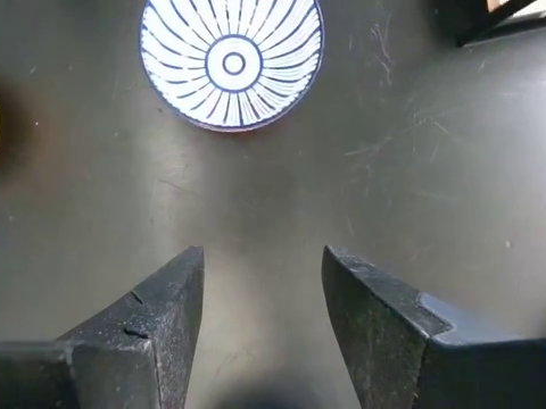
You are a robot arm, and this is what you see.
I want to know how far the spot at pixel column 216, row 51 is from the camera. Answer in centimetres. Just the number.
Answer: 28.1
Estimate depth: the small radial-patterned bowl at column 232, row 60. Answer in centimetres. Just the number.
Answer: 28.3
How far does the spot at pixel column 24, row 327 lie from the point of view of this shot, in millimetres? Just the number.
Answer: 279
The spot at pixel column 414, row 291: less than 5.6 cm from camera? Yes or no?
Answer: no
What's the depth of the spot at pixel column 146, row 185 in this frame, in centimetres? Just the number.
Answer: 28.7
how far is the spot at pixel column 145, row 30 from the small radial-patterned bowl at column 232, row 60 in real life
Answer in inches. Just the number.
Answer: 2.9
